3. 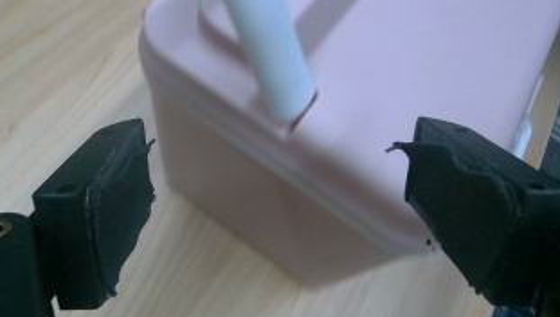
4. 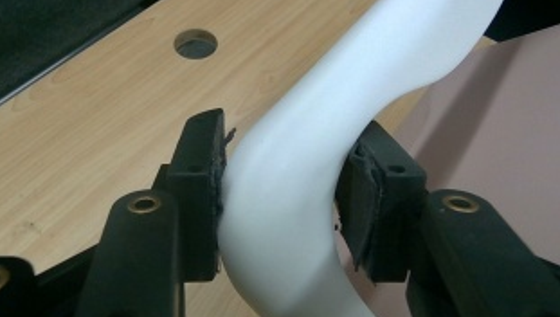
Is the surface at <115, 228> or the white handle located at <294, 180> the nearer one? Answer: The surface at <115, 228>.
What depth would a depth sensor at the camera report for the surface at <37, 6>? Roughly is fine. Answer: Approx. 1366 mm.
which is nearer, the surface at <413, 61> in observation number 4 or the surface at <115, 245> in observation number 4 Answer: The surface at <115, 245> in observation number 4.
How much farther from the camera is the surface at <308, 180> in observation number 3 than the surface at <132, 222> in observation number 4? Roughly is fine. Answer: 84 mm.
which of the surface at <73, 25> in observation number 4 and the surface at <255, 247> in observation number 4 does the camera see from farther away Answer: The surface at <73, 25> in observation number 4.
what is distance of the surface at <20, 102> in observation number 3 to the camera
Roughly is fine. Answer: Approx. 278 mm.
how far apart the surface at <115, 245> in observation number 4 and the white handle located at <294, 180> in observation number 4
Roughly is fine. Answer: Approx. 43 mm.
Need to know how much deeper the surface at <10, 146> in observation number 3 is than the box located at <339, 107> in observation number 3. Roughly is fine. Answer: Approx. 108 mm.
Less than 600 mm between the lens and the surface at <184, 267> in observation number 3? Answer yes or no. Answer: Yes.
